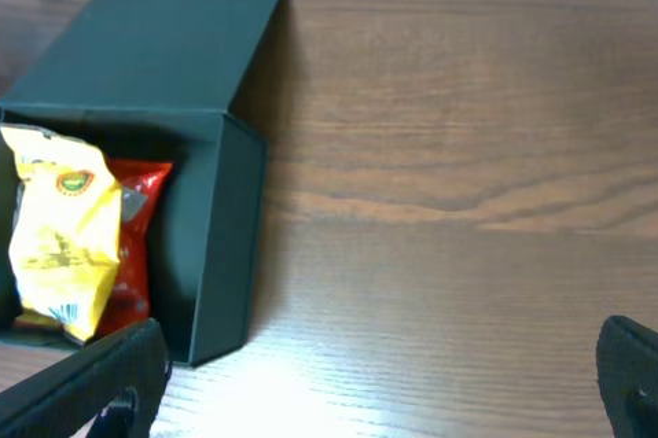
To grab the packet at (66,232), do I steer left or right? Left.
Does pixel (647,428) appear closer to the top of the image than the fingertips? No.
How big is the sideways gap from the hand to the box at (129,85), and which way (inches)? 7.7in to the left.
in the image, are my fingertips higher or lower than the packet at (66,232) Lower.
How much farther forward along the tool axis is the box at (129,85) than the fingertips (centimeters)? 27.7cm.
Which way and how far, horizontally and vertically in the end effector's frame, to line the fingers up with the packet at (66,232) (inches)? 9.3in to the left, then 3.9in down.
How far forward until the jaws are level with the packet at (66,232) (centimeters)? 21.8cm.
